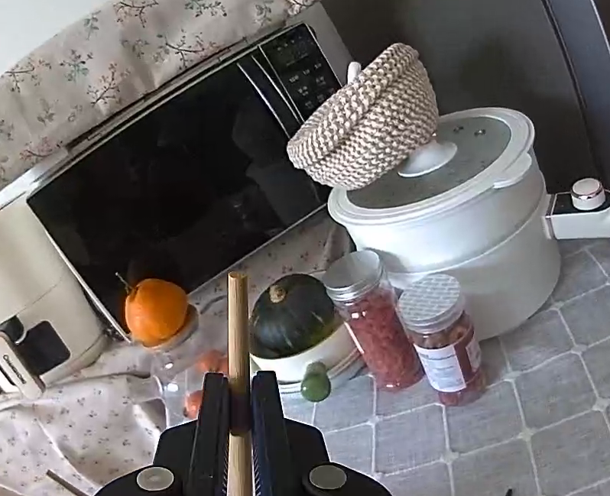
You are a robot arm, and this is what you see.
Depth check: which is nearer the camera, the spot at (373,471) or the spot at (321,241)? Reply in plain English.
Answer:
Of the spot at (373,471) and the spot at (321,241), nearest the camera position is the spot at (373,471).
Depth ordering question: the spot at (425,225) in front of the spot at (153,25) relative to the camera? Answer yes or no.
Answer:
yes
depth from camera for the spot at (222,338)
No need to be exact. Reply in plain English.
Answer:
Seen from the camera, the spot at (222,338) lies at a depth of 24 inches.
